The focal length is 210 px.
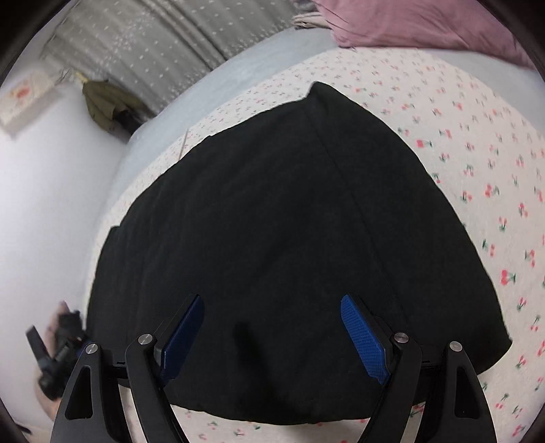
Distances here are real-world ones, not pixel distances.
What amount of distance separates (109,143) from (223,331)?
2579 mm

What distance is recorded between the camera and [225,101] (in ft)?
1.562

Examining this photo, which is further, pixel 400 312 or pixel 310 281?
pixel 310 281

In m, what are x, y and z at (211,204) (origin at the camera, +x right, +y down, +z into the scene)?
(-0.064, -0.036, 0.209)

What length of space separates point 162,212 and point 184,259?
11.1cm

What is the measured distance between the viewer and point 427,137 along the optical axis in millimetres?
161

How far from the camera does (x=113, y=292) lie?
0.277 m

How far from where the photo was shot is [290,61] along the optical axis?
424 mm

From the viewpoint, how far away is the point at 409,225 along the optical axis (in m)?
0.111

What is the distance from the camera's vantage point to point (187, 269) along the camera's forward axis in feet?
0.613

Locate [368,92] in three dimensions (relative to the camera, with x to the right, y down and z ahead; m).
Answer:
(0.141, -0.219, 0.231)

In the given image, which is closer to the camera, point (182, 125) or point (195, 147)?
point (195, 147)

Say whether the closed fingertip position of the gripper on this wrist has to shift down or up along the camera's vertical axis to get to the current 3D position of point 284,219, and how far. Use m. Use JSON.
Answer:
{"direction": "up", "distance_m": 0.051}

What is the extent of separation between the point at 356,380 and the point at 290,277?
0.258ft

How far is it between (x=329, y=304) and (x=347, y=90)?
0.318 metres

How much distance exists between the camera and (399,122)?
7.31 inches

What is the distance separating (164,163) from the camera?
492 mm

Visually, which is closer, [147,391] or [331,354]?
[147,391]

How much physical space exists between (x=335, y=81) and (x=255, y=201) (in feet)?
0.961

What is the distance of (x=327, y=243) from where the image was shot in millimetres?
135

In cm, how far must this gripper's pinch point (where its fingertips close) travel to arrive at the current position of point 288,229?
5.1

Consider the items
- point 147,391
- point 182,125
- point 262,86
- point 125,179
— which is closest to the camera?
point 147,391

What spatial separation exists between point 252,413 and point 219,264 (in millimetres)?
122

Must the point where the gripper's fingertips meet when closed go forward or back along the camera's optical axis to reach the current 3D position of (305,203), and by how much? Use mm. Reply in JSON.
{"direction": "forward", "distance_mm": 27}

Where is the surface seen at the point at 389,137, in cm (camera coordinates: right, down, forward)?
(9.9, -8.6, 14.3)

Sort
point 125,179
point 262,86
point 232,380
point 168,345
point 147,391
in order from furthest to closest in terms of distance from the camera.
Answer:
point 125,179
point 262,86
point 232,380
point 168,345
point 147,391

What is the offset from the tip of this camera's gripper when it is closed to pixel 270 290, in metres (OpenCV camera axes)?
(-0.003, -0.002, 0.010)
